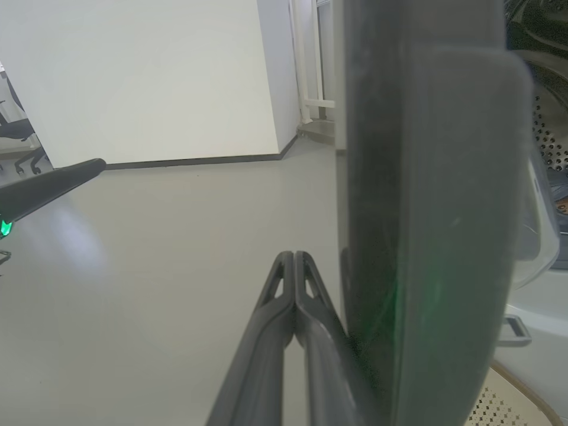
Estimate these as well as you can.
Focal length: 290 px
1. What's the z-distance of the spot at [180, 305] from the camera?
33.1 inches
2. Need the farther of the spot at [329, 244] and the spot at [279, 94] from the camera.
the spot at [279, 94]
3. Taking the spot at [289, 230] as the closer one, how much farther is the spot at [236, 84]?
22.9 inches
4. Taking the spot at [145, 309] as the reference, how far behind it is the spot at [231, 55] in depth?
33.6 inches
